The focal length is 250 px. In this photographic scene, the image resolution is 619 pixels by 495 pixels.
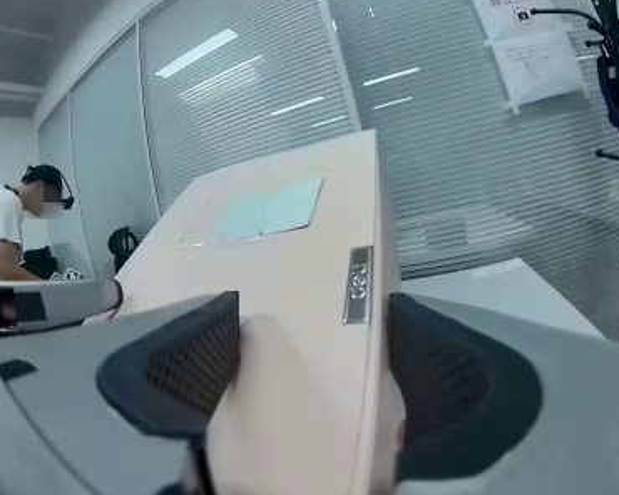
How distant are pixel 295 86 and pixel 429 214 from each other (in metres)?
0.669

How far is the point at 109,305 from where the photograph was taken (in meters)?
0.144

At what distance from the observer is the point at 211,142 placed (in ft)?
3.238

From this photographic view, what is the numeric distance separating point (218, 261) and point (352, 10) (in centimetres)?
98.5

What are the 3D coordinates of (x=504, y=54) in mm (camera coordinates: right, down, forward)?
(638, -563, 516)

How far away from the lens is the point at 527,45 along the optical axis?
47.3 centimetres

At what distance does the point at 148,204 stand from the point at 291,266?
1.427 meters

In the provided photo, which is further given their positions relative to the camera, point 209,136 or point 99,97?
point 99,97

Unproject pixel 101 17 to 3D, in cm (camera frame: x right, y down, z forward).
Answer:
(-164.4, -159.5, 103.9)

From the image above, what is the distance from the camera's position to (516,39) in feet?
1.571

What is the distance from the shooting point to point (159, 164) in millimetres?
1135

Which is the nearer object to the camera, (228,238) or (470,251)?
(228,238)

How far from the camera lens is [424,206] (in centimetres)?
79.3

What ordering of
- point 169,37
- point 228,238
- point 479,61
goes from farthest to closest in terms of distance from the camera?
point 169,37 → point 479,61 → point 228,238

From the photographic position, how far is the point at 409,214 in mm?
819

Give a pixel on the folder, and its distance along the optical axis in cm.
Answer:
(273, 270), 12.8 cm

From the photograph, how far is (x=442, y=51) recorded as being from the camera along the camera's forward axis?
589 millimetres

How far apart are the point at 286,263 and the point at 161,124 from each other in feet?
4.394
